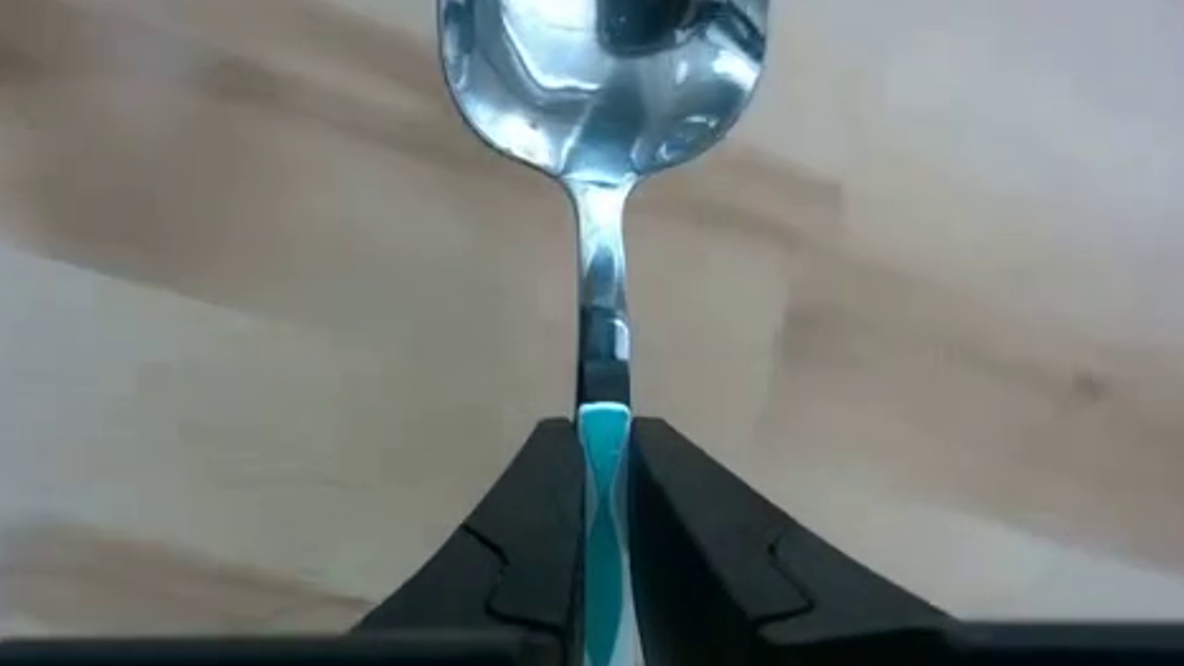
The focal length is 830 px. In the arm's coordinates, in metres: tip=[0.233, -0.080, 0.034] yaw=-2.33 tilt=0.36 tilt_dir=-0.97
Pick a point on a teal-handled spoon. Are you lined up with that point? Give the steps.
Teal-handled spoon: at (600, 52)
Where the gripper would land: (568, 416)
Gap right in the picture: about -0.004 m
Gap up in the picture: about 0.052 m
Picture right, in the arm's axes = (cos(yaw), sin(yaw)) = (cos(-2.33), sin(-2.33)) = (-0.688, -0.725)
Picture up, in the arm's axes = (-sin(yaw), cos(yaw)) = (0.725, -0.688)
Move = gap right * picture right + gap up * picture up = -0.004 * (-0.688, -0.725) + 0.052 * (0.725, -0.688) = (0.040, -0.033) m
Goal = tip + move = (0.233, -0.080) + (0.040, -0.033) = (0.273, -0.113) m
Distance to move = sqrt(0.040^2 + (-0.033)^2) = 0.052 m
Lined up (within 0.02 m)? 0.052 >= 0.02, so no
